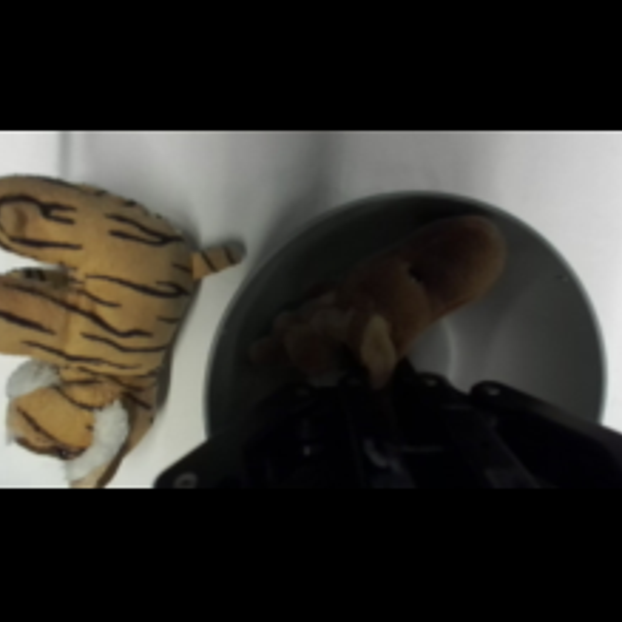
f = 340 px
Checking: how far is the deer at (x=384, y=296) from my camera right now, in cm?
Around 13.3cm.
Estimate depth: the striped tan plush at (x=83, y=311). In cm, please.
14.2cm.
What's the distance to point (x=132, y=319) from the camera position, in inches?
It's 6.0in away.
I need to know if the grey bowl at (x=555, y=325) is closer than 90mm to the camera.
no
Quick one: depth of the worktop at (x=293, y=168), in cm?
19.5cm, roughly.
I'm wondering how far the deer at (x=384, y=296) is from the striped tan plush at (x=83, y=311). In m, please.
roughly 0.123m
